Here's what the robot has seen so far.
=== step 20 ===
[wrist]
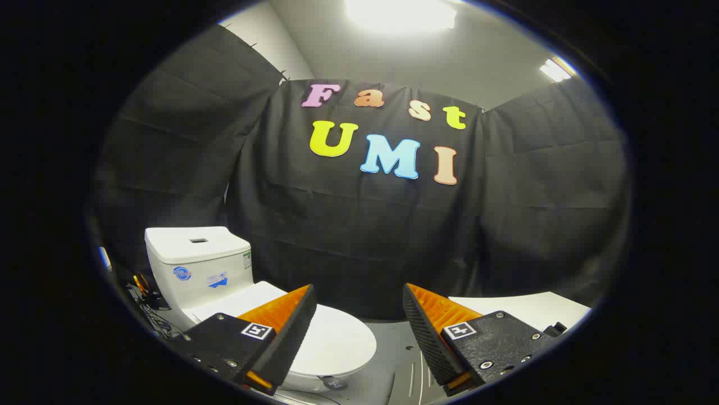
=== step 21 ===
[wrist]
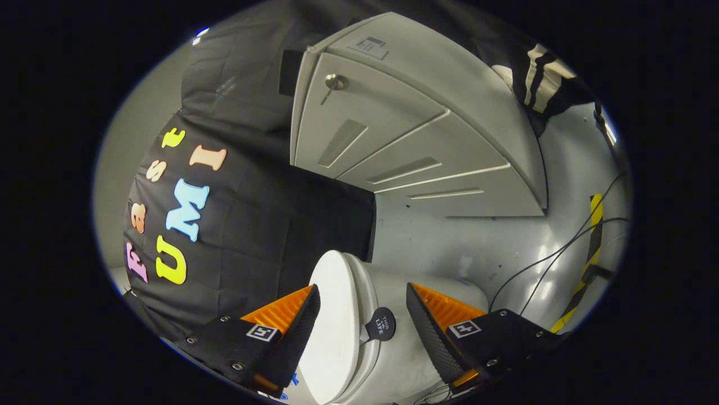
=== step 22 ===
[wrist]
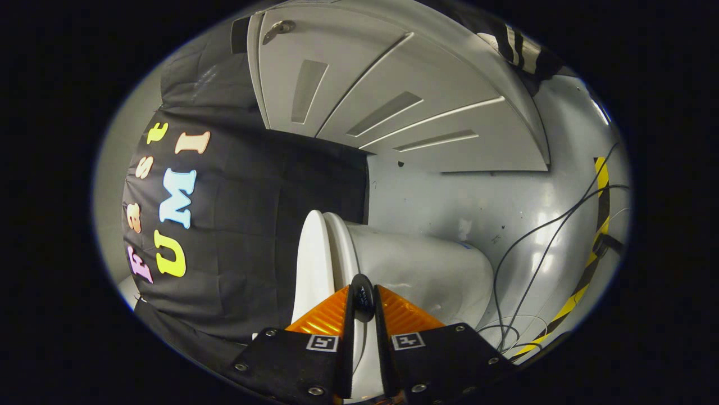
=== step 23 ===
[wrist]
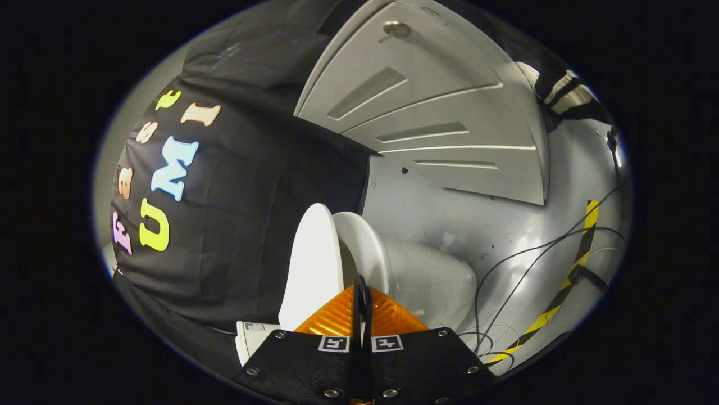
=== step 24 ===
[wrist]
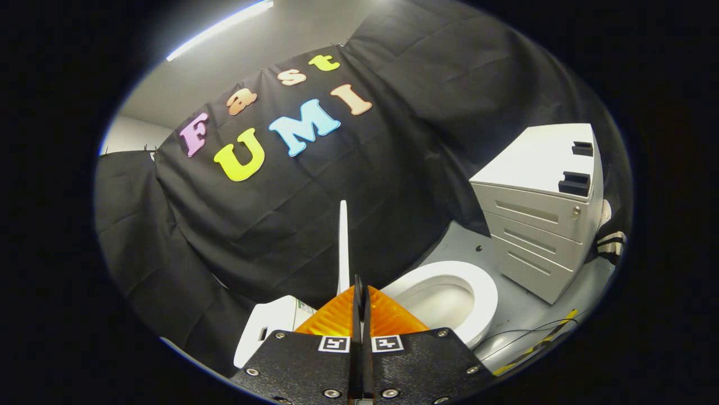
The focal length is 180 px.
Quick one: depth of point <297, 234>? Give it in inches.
36.0 in.

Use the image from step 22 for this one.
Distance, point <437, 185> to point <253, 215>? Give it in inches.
About 32.9 in apart.

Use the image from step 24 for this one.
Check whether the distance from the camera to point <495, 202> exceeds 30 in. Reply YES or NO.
NO

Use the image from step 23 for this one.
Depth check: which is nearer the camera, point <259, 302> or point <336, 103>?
It looks like point <336, 103> is nearer.

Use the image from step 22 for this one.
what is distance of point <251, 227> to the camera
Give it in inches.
Depth: 31.3 in.

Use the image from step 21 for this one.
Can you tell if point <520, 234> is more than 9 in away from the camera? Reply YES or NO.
YES

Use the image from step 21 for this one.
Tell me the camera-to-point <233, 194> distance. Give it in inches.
Somewhere near 32.3 in.

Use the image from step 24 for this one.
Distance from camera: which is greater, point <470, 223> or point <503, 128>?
Point <470, 223> lies farther out.

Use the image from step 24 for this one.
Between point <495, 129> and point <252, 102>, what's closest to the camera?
The closer one is point <495, 129>.

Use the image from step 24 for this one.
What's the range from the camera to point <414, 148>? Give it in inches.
42.2 in, roughly.

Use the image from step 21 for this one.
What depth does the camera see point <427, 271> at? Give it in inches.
The camera is 24.7 in from point <427, 271>.

